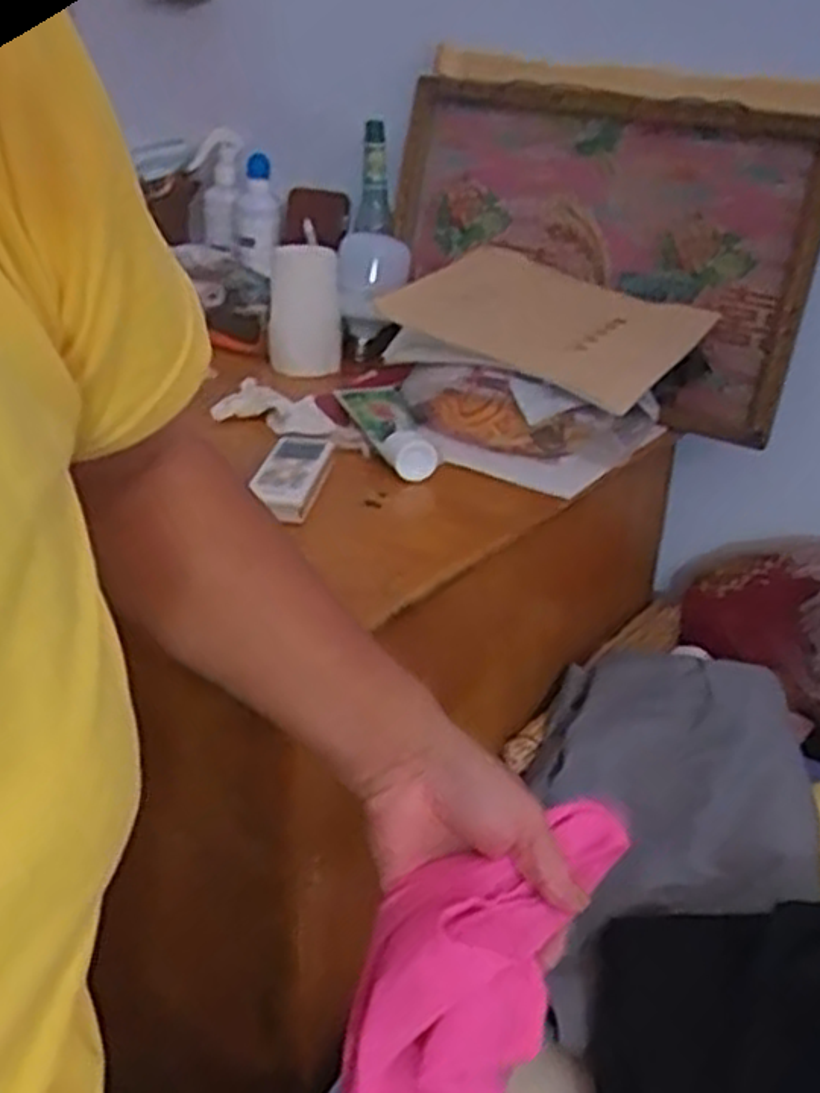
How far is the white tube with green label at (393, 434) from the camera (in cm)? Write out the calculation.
Edge pixels: (362, 387), (427, 480)
Physical size ≈ 9.7 cm
Apparent size = √((427 − 362)² + (480 − 387)²) = 113 px
Focal length ≈ 1020 px
Depth = focal length × physical size ÷ apparent size = 1020 × 9.7 ÷ 113 = 87.6 cm
